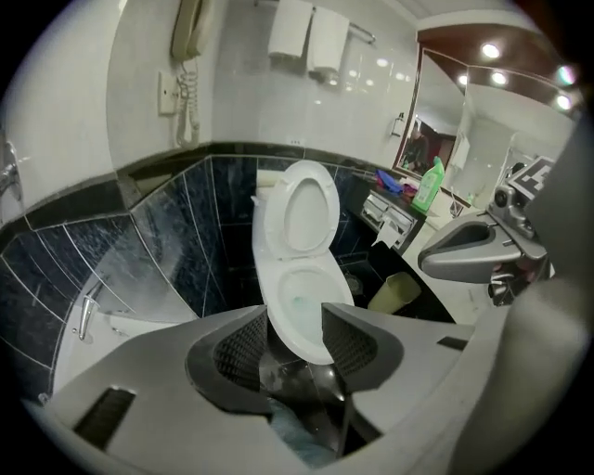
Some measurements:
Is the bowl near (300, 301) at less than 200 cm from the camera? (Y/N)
Y
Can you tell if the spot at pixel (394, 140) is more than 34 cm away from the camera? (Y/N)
Y
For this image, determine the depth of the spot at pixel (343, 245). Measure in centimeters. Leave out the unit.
124.4
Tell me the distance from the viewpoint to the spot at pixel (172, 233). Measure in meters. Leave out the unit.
0.261
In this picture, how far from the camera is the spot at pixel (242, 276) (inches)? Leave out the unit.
40.0
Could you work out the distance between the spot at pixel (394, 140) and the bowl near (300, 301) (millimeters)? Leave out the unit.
1222
